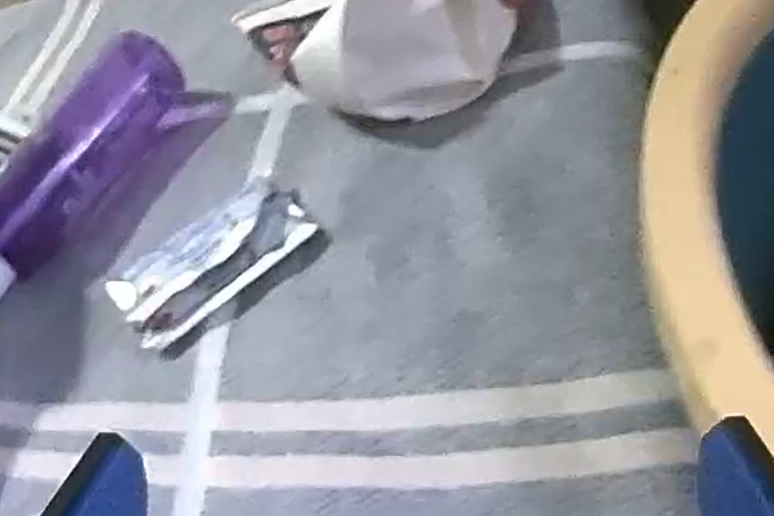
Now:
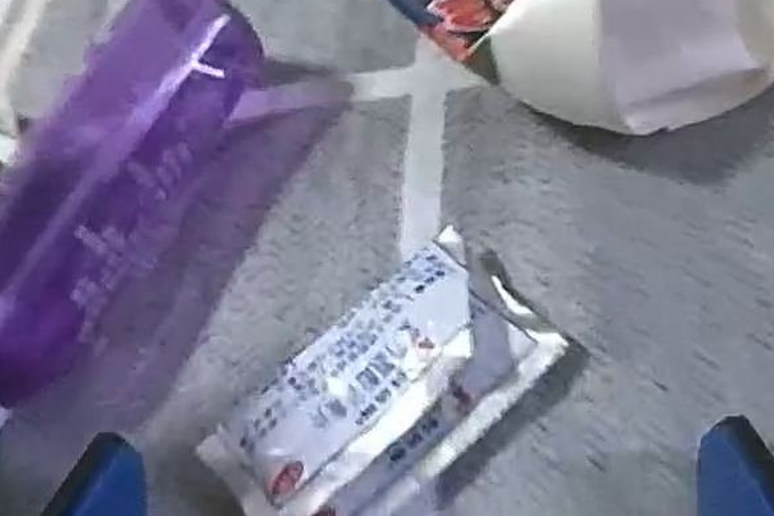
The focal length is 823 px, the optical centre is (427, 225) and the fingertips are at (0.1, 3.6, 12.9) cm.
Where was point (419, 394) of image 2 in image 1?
[226, 250]
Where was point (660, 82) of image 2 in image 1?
[397, 86]
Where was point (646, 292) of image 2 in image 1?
[377, 207]
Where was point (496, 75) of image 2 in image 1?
[303, 87]
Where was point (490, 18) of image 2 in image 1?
[295, 53]
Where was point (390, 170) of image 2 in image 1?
[250, 147]
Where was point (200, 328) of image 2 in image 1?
[131, 232]
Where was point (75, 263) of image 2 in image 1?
[63, 192]
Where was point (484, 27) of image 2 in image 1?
[299, 59]
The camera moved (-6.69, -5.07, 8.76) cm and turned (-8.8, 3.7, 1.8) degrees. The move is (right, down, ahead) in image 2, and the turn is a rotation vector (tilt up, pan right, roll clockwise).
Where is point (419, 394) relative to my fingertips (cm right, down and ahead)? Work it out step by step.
Match in image 1: (226, 250)
Lens distortion: small
Without the rotation = (226, 250) rotated by (8.8, -3.7, -1.8) degrees = (166, 130)
Disparity in y = 130 - 394 = -264 px
Pixels from centre = 130 - 225 = -95 px
Depth = (focal length * move down - pixels from centre * move ahead) / disparity = (823 * (-5.07) - (-95) * 8.76) / (-264) = (-4172.61 - (-832.2)) / (-264) = -3340.41 / (-264) = 12.7 cm
Right of the camera = (x - centre x) * depth / focal length = (419 - 427) * 12.7 / 823 = -0.1 cm
Down from the camera = (y - centre y) * depth / focal length = (394 - 225) * 12.7 / 823 = 2.6 cm
From the fingertips = (right, down, depth) - fingertips = (-0.1, 2.6, 12.7) - (0.1, 3.6, 12.9) = (-0.2, -1.0, -0.2) cm
Would closing now pinch that exact spot? maybe
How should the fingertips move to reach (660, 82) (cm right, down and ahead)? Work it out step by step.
Match in image 1: (397, 86)
Lens distortion: small
Without the rotation = (397, 86) rotated by (8.8, -3.7, -1.8) degrees = (335, -48)
Disparity in x = 335 - 660 = -325 px
Pixels from centre = 335 - 427 = -92 px
Depth = (focal length * move right - pixels from centre * move ahead) / disparity = (823 * (-6.69) - (-92) * 8.76) / (-325) = (-5505.87 - (-805.92)) / (-325) = -4699.95 / (-325) = 14.5 cm
Right of the camera ~ 4.3 cm
Down from the camera ~ -2.6 cm
From the fingertips = (right, down, depth) - fingertips = (4.3, -2.6, 14.5) - (0.1, 3.6, 12.9) = (4.2, -6.2, 1.6) cm
Would closing now pinch that exact spot? no
